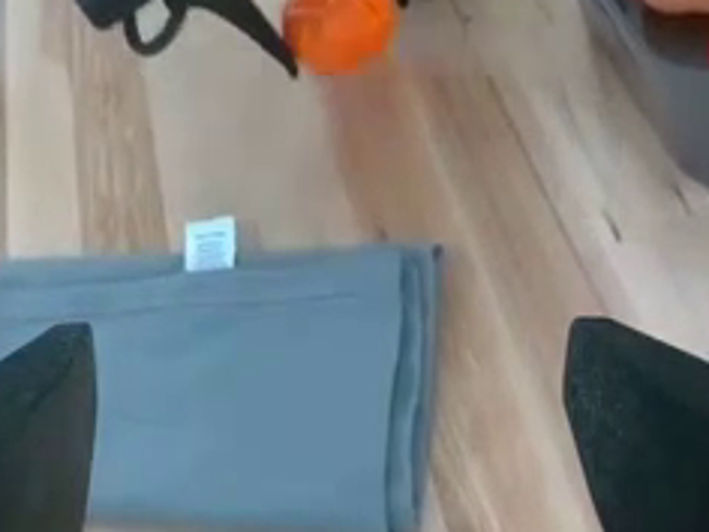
Could you estimate how far the point at (383, 299) is from the camera?
Answer: ~38.3 centimetres
Could you estimate how far the point at (115, 16) is from the camera?
Answer: ~36.6 centimetres
Could you estimate how far the point at (244, 238) is from the camera?
Answer: ~43.8 centimetres
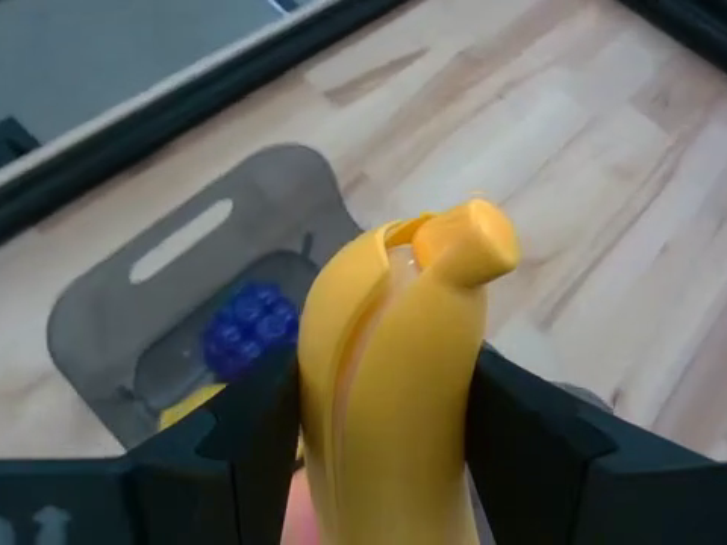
Could you estimate how far the point at (258, 397) is from the camera?
Answer: ~7.6 centimetres
Could you estimate how far the point at (408, 253) is from the camera?
Answer: ~8.3 centimetres
Could you estimate how far the point at (421, 339) is from the camera?
Answer: ~8.1 centimetres
